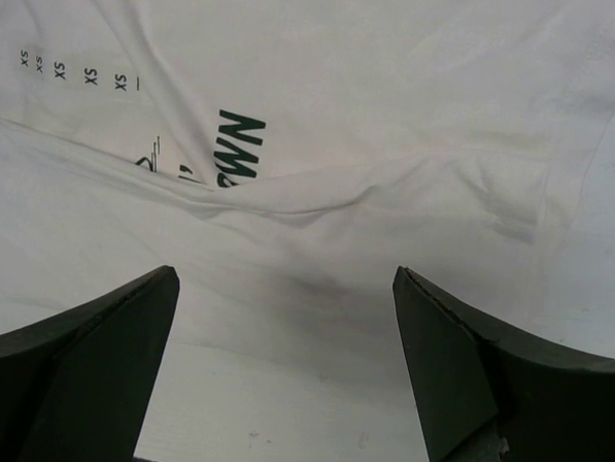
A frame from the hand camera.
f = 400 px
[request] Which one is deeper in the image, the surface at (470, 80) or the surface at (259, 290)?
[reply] the surface at (259, 290)
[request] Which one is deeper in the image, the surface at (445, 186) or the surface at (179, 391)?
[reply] the surface at (179, 391)
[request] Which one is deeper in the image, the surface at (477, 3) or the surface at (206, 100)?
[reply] the surface at (206, 100)
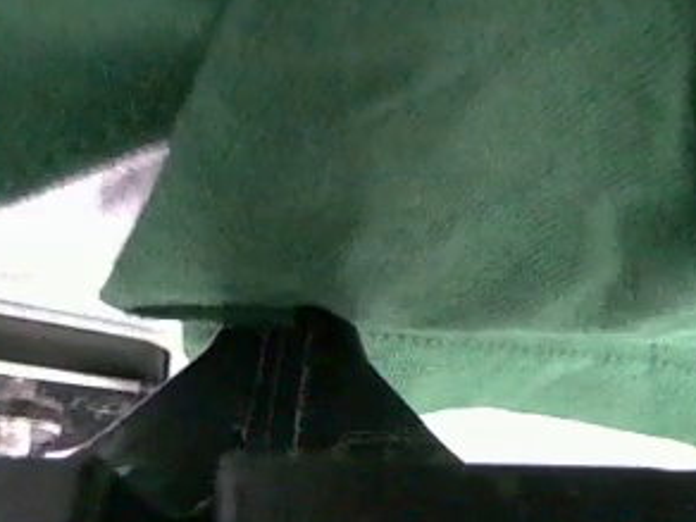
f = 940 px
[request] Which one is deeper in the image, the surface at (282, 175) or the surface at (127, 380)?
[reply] the surface at (127, 380)
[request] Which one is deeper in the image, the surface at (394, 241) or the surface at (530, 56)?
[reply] the surface at (394, 241)
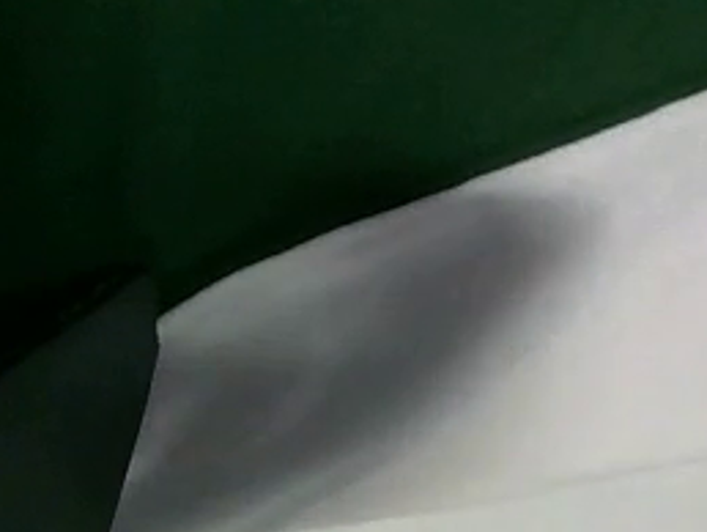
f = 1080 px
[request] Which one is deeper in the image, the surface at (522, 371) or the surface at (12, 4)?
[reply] the surface at (522, 371)
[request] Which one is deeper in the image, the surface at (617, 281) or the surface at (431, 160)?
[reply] the surface at (617, 281)
